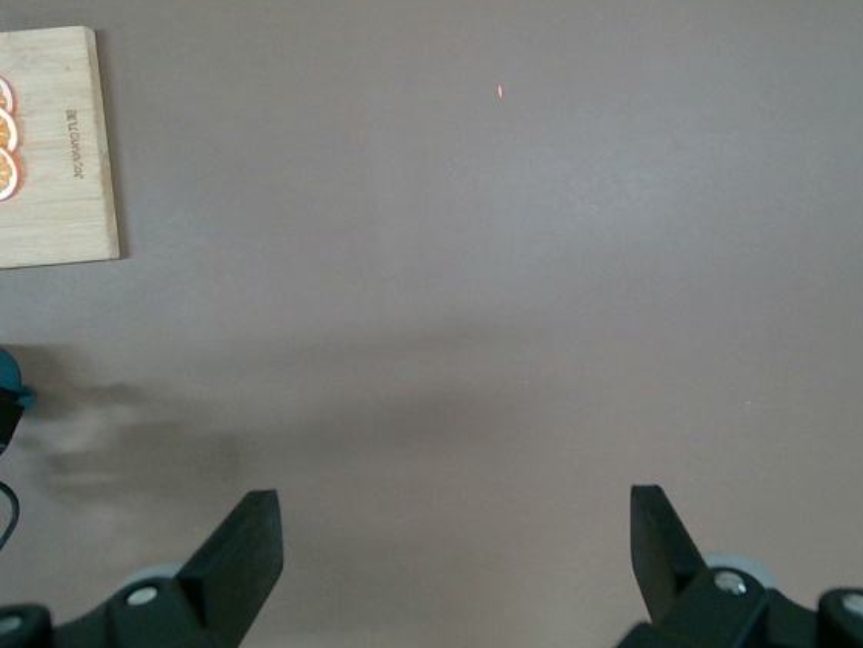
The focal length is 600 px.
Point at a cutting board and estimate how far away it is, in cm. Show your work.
Location: (56, 182)
Edges: (40, 29), (60, 262)
Apparent span = √((60 − 40)² + (262 − 29)²) = 234 px
Real span ≈ 24.0 cm
Distance from the camera = focal length × real span ÷ apparent span = 600 × 24.0 ÷ 234 = 61.5 cm
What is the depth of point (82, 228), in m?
0.614
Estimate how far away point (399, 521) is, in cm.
64.8
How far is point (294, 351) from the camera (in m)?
0.640
